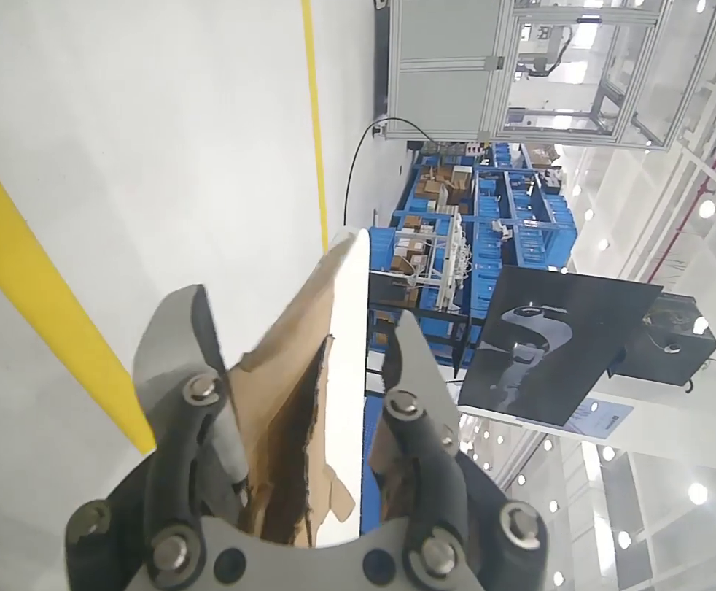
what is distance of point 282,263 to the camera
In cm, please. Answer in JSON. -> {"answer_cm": 157.5}
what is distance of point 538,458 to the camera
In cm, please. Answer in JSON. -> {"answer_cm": 652.9}
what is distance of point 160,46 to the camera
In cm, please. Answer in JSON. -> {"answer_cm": 75.0}
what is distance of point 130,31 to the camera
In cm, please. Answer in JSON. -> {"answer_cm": 66.5}
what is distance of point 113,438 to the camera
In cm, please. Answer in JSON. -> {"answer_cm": 74.1}
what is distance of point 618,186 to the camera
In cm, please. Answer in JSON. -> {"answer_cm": 595.4}
